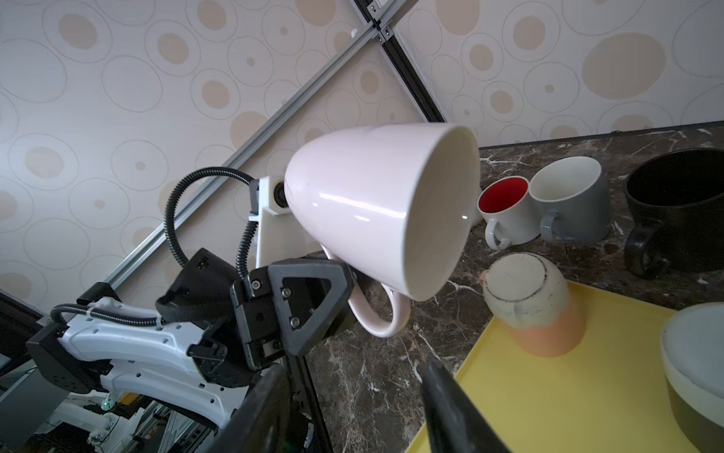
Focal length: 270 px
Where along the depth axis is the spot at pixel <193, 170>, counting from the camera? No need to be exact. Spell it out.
six hundred seventeen millimetres

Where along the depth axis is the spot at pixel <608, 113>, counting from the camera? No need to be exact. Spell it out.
five hundred three millimetres

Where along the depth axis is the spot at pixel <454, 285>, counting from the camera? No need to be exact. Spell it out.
five hundred one millimetres

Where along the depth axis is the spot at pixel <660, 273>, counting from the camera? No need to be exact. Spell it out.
three hundred one millimetres

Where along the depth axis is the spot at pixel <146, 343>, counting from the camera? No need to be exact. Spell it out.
three hundred three millimetres

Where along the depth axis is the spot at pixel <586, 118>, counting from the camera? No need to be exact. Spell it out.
five hundred thirty-eight millimetres

